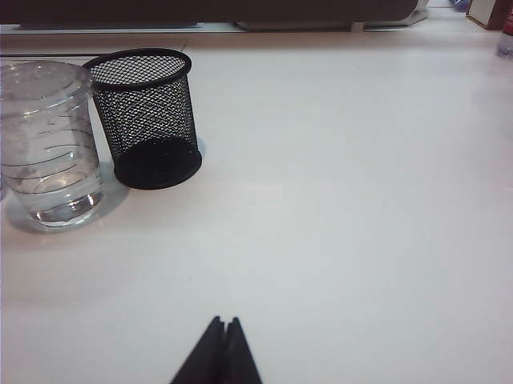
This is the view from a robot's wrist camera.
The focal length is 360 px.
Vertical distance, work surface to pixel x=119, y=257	0.0 cm
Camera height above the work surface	20.4 cm
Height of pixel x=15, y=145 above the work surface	8.1 cm
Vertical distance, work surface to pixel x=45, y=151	7.2 cm
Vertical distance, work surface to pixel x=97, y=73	9.1 cm
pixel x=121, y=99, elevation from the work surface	8.6 cm
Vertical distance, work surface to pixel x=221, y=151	0.0 cm
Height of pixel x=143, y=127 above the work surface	5.9 cm
